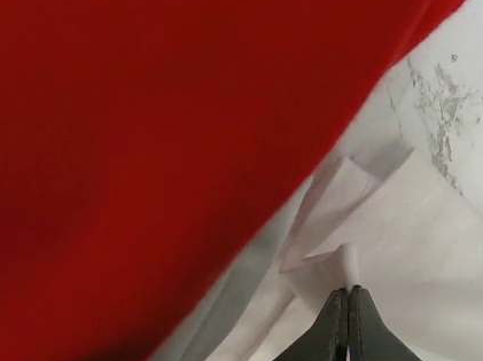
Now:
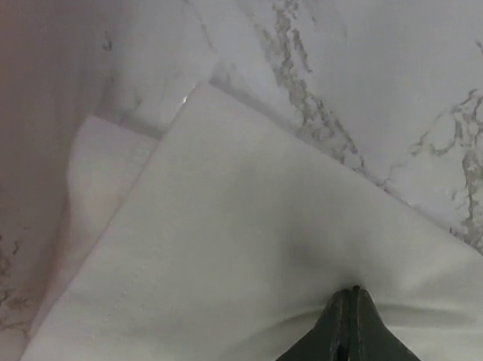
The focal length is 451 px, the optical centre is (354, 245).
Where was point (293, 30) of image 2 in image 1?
[446, 137]
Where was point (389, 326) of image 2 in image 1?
[472, 339]
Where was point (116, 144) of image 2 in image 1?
[332, 179]
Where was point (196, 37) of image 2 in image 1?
[394, 129]
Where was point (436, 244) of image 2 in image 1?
out of view
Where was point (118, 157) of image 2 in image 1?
[331, 187]
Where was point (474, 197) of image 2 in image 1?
out of view
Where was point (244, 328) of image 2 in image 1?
hidden
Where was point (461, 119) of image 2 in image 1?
out of view
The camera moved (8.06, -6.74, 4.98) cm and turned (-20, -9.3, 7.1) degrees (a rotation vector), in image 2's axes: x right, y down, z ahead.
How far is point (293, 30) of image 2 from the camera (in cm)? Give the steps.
Same point in image 1: (446, 137)
Lens distortion: small
Without the rotation = (446, 137) rotated by (20, 9.3, -7.1) degrees = (521, -84)
Parallax in x = 521 - 293 = 228 px
Pixels from centre = 521 - 354 = 167 px
Depth = (focal length * move right - pixels from centre * move ahead) / parallax = (451 * 8.06 - 167 * 4.98) / 228 = (3635.06 - 831.66) / 228 = 2803.4 / 228 = 12.3 cm
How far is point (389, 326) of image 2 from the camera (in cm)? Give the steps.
Same point in image 1: (472, 339)
Lens distortion: small
Without the rotation = (472, 339) rotated by (20, 9.3, -7.1) degrees = (555, 160)
Parallax in x = 555 - 389 = 166 px
Pixels from centre = 555 - 354 = 201 px
Depth = (focal length * move right - pixels from centre * move ahead) / parallax = (451 * 8.06 - 201 * 4.98) / 166 = (3635.06 - 1000.98) / 166 = 2634.08 / 166 = 15.9 cm
